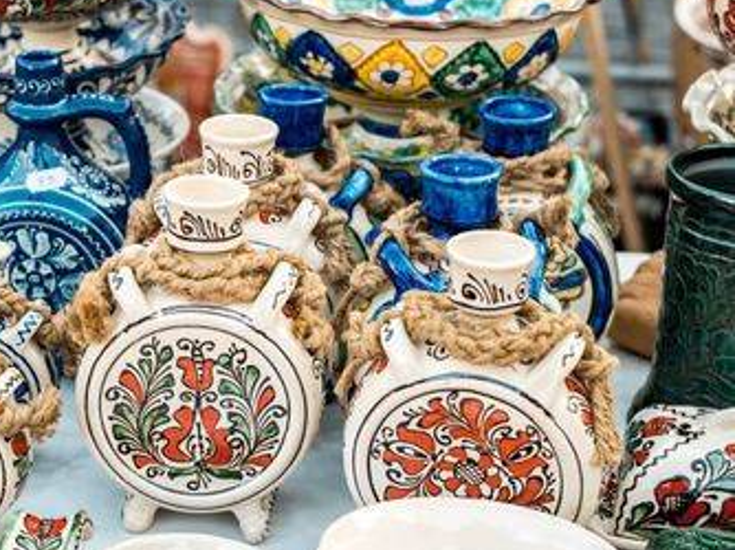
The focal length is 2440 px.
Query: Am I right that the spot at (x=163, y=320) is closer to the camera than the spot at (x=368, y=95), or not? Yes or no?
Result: yes
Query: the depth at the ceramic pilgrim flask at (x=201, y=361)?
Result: 4.4ft
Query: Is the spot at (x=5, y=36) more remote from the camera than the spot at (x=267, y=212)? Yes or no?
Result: yes
